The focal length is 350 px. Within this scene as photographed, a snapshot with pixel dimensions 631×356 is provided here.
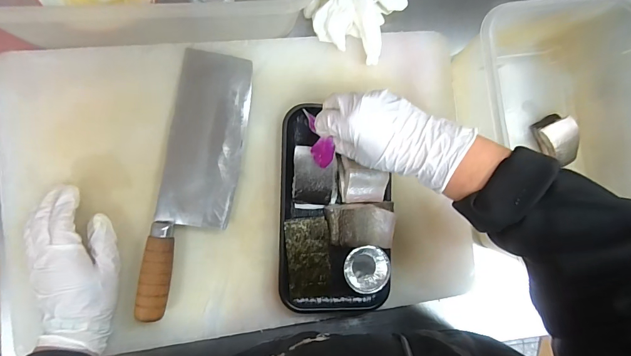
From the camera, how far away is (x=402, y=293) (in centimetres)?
44.6

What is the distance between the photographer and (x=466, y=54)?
469 millimetres

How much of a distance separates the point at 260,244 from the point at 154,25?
284 millimetres

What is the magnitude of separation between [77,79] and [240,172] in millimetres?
212

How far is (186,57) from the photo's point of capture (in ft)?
1.381

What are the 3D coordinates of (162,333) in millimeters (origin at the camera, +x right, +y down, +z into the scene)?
(-174, 176, 402)

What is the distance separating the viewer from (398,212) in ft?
1.472

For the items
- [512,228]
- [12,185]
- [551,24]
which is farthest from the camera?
[551,24]

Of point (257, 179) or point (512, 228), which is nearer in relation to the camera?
point (512, 228)

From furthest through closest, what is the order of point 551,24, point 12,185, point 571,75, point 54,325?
point 571,75 > point 551,24 > point 12,185 > point 54,325

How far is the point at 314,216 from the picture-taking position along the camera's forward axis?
0.417 meters

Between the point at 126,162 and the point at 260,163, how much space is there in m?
0.153

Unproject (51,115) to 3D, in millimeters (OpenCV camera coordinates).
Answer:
(-299, -71, 400)

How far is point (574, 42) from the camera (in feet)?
1.629

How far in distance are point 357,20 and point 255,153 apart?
0.203m

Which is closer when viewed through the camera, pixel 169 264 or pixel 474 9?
pixel 169 264

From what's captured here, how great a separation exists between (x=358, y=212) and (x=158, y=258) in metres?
0.224

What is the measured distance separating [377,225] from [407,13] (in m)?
0.308

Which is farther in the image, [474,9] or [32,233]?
[474,9]

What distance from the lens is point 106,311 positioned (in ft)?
1.198

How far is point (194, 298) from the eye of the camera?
16.24 inches

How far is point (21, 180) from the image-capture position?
15.29 inches

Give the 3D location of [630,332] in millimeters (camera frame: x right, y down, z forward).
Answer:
(198, 97, 223)
